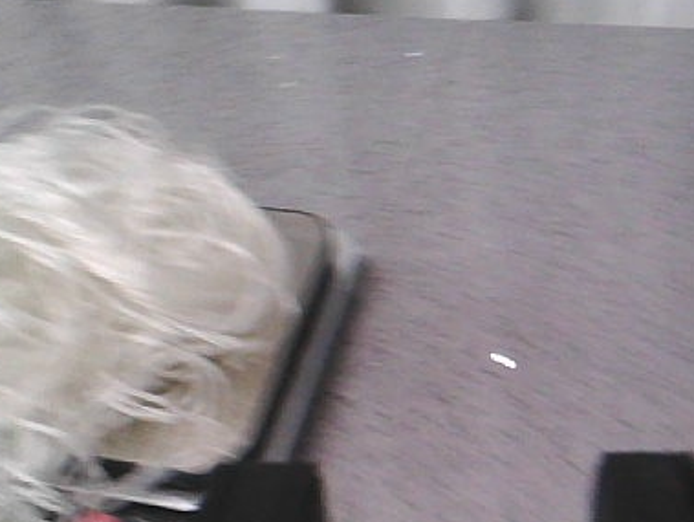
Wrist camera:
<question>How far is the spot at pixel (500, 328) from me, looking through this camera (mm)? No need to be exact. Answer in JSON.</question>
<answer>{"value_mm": 402}</answer>
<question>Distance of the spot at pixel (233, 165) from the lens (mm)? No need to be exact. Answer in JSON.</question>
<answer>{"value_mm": 517}</answer>
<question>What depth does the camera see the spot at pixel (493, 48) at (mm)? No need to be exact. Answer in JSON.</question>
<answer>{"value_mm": 589}</answer>
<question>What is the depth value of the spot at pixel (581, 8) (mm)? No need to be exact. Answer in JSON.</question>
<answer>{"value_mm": 626}</answer>
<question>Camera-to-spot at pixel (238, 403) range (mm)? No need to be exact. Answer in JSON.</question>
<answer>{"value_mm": 339}</answer>
